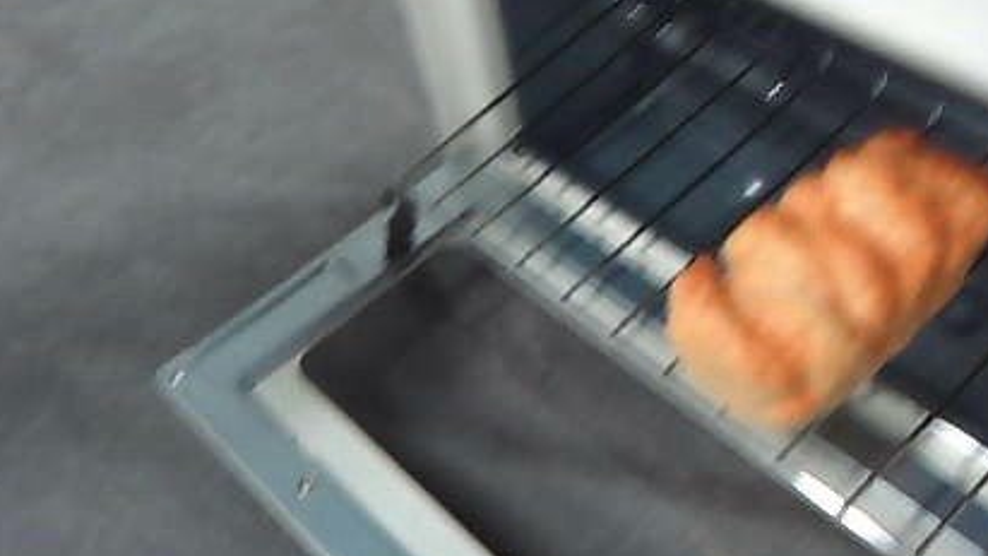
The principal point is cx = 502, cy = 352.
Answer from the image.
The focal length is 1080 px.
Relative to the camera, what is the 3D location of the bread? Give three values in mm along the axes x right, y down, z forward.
90, -19, 301
